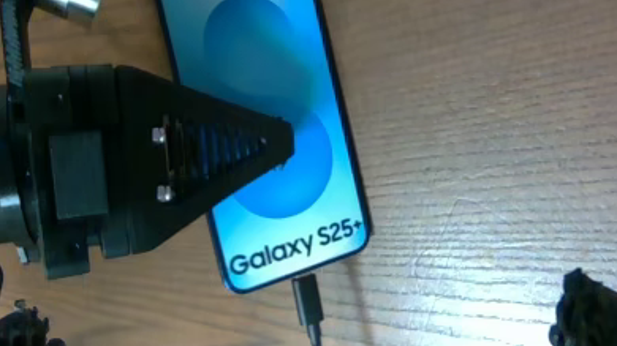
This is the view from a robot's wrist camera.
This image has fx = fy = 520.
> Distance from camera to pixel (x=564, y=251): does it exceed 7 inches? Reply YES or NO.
YES
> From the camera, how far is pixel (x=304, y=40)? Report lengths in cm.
23.5 centimetres
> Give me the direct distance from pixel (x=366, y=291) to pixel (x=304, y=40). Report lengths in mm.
129 millimetres
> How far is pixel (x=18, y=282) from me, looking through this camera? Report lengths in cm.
42.1 centimetres
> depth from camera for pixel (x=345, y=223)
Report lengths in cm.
24.4 centimetres
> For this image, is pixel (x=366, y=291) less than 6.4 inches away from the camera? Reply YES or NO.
NO
